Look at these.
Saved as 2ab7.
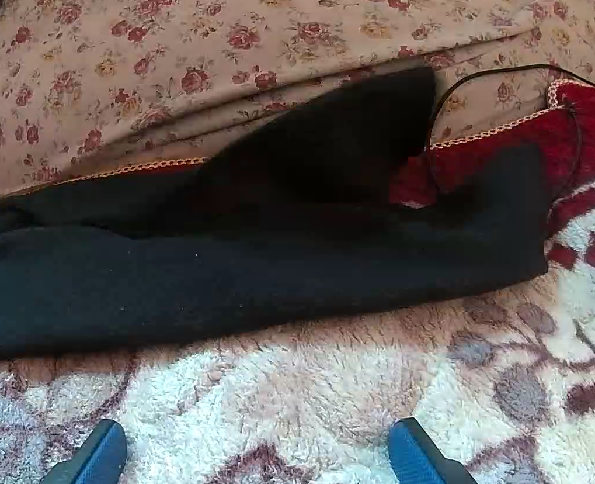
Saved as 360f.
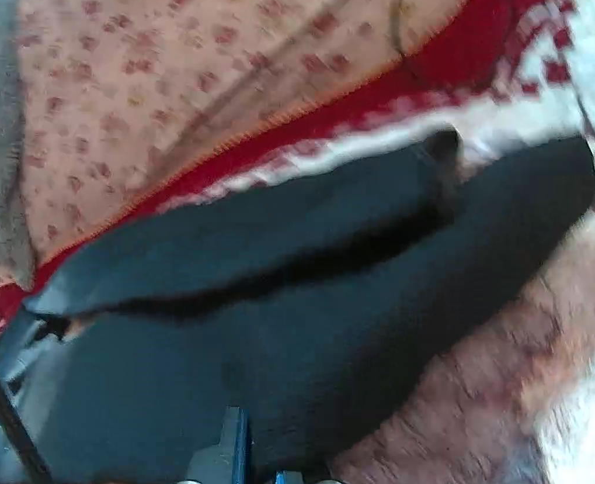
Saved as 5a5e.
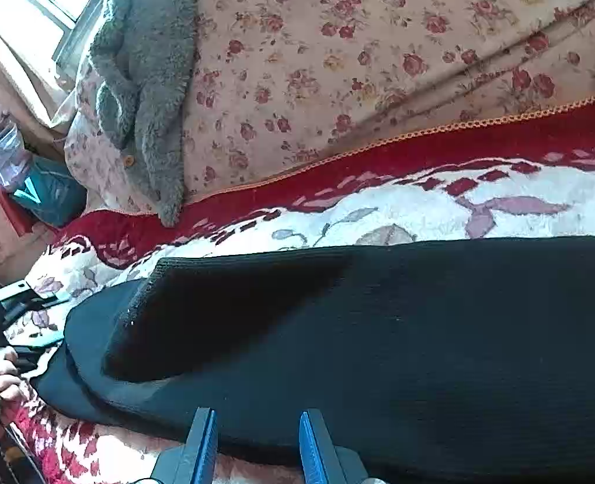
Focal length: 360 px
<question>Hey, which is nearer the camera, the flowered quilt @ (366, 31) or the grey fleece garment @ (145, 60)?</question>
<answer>Going with the flowered quilt.</answer>
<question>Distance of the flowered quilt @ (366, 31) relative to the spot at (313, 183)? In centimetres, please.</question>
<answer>~21.0 cm</answer>
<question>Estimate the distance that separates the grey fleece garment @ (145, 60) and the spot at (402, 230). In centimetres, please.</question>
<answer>Estimated: 57.4 cm.</answer>
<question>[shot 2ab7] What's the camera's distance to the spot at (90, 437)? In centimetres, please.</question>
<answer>I'd say 7.8 cm.</answer>
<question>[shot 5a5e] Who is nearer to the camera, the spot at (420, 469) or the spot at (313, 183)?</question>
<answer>The spot at (420, 469), by the look of it.</answer>
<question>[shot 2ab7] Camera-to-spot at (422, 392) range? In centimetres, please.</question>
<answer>Looks like 11.6 cm.</answer>
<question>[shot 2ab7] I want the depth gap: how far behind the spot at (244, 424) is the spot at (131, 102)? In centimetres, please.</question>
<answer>About 20.5 cm.</answer>
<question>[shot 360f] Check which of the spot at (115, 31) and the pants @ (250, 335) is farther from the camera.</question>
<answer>the spot at (115, 31)</answer>
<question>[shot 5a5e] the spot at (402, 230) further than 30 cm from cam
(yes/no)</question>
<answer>No</answer>
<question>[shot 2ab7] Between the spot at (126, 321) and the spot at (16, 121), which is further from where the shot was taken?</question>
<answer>The spot at (16, 121) is farther.</answer>
